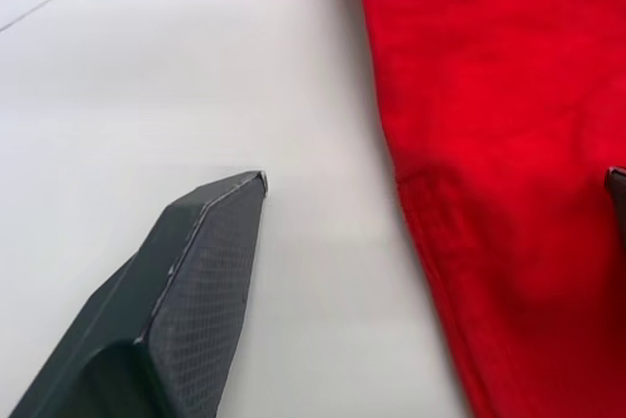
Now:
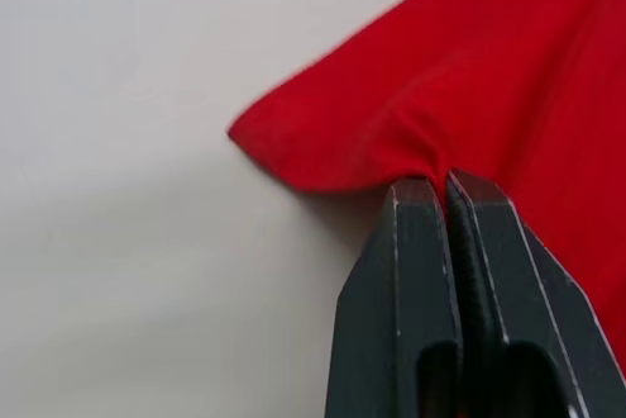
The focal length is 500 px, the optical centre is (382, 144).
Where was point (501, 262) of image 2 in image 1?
on the gripper
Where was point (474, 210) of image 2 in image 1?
on the gripper
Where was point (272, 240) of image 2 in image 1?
[355, 160]
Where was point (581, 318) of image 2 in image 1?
on the gripper
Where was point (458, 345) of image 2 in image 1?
on the gripper
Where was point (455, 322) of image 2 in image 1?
on the gripper
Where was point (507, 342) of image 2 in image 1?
on the gripper
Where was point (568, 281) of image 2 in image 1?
on the gripper
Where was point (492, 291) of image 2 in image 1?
on the gripper
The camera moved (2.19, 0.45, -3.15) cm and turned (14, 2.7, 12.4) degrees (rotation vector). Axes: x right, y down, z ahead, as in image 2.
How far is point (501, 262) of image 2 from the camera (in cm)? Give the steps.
In image 1: it moves with the camera, so can't triangulate
Estimated depth ≈ 6.4 cm
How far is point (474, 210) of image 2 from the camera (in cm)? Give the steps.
In image 1: it moves with the camera, so can't triangulate
Estimated depth ≈ 7.1 cm
